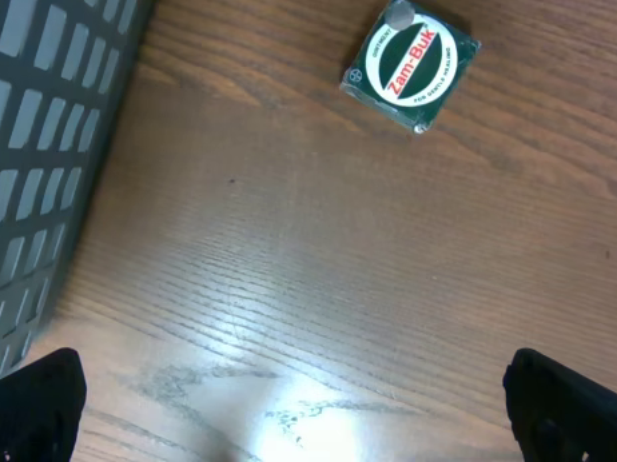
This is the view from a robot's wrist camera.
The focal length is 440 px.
1. depth from camera for the green Zam-Buk tin
I need it in mm.
265 mm
2. What width must the gripper clear to close on the green Zam-Buk tin? I need it in mm.
61 mm
